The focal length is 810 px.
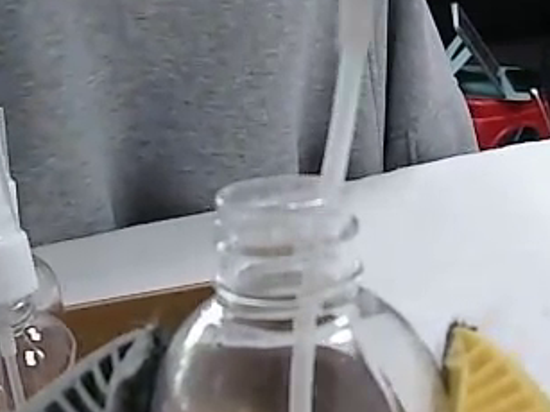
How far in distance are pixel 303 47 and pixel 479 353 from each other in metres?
0.42

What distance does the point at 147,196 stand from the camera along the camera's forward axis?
20.60 inches

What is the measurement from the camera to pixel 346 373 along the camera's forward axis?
0.11 meters

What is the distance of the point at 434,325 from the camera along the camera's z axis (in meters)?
0.41

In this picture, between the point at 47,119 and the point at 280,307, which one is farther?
the point at 47,119

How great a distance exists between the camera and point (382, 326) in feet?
0.37

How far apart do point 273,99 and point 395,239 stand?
11.8cm

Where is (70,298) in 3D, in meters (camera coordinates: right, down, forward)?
(-0.115, 0.052, 0.453)

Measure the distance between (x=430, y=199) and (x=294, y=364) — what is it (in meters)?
0.46

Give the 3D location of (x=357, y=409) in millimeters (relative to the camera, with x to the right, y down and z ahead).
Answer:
(11, 26, 105)

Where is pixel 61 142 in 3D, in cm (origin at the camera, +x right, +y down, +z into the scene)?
(-12.7, -3.8, 47.8)

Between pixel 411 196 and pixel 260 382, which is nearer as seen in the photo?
pixel 260 382

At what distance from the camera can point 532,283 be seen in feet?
1.45

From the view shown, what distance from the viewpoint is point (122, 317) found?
1.079ft

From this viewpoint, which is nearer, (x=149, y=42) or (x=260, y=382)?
(x=260, y=382)

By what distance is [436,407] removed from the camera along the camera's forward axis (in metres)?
0.11

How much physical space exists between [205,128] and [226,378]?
0.41 metres

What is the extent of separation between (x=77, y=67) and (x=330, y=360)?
0.39 metres

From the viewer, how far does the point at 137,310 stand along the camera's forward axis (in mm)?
330

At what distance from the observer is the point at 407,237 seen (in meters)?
0.50
